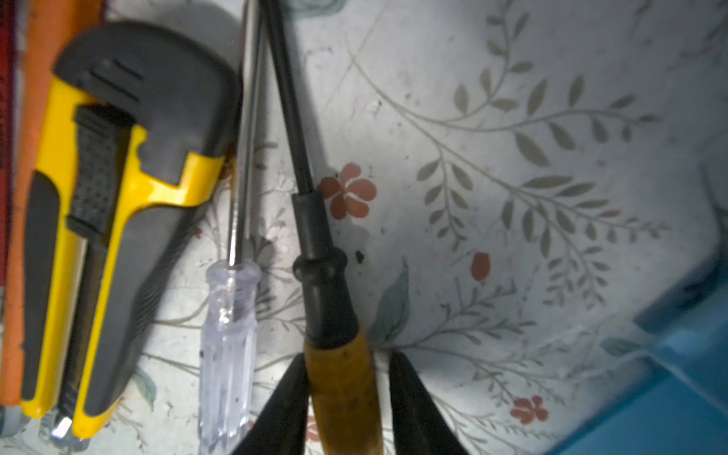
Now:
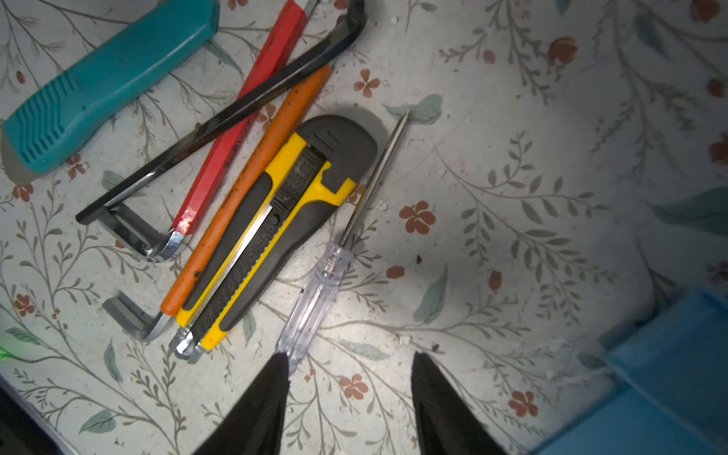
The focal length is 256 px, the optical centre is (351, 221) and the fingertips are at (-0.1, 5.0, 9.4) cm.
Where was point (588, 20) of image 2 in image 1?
out of view
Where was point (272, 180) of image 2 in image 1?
[54, 184]
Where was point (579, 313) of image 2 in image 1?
[606, 289]
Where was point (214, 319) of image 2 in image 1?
[75, 402]
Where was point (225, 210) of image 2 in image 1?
[14, 245]
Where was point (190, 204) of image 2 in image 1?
out of view
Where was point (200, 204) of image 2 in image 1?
out of view
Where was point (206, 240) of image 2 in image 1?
[12, 297]
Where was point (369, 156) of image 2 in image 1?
[219, 99]
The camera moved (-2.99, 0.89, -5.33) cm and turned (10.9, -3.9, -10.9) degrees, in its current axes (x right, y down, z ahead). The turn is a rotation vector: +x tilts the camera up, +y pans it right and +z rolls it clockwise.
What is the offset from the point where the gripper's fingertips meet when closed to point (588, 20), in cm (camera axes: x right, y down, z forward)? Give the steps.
In image 1: out of view, so can't triangulate
Depth ≈ 11.1 cm
Right of the camera ≈ 10.4 cm
Down from the camera ≈ -8.2 cm
From the fingertips = (right, down, depth) − fingertips = (10.4, -8.2, 11.1) − (-0.1, 5.0, 9.4) = (10.5, -13.2, 1.7) cm
Would closing now pinch that exact spot? no
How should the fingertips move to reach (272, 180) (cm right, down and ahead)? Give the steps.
In image 1: (54, 184)
Lens distortion: small
Corrected for the turn = (54, 184) rotated by (-10.9, 3.9, 10.9) degrees = (106, 185)
Shift in x = 106 − 272 = -166 px
Pixels from centre = 106 − 351 = -245 px
Depth = (focal length × move right − pixels from centre × move ahead) / shift = (256 × (-2.99) − (-245) × (-5.33)) / (-166) = (-765.44 − 1305.85) / (-166) = -2071.29 / (-166) = 12.5 cm
Right of the camera = (x − centre x) × depth / focal length = (272 − 351) × 12.5 / 256 = -3.9 cm
Down from the camera = (y − centre y) × depth / focal length = (180 − 221) × 12.5 / 256 = -2.0 cm
From the fingertips = (right, down, depth) − fingertips = (-3.9, -2.0, 12.5) − (-0.1, 5.0, 9.4) = (-3.8, -7.0, 3.1) cm
Would closing now pinch that exact spot? no
